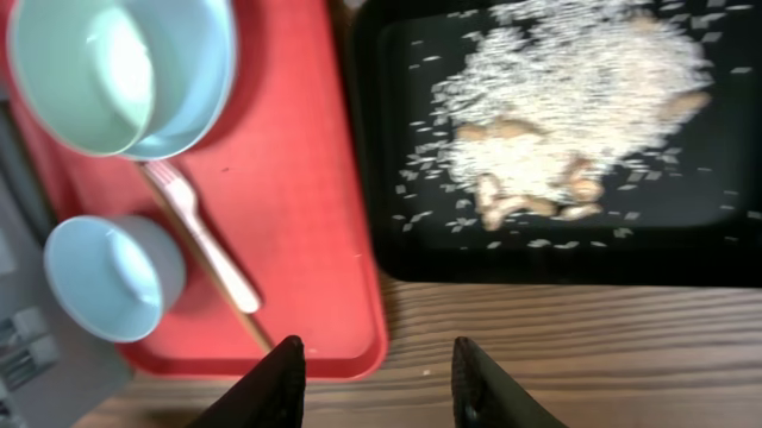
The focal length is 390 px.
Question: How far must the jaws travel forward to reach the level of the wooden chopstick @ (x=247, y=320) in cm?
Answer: 21.5

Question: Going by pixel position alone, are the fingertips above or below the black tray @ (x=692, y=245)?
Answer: below

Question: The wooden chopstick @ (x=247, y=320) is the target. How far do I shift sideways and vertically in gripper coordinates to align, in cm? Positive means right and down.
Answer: -12.4, 17.2

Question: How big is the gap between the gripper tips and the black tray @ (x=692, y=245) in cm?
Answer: 26.8

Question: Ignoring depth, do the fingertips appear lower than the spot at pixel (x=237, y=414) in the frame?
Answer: no

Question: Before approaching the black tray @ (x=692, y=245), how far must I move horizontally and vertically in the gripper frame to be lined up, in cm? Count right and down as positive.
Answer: 21.1, 5.6

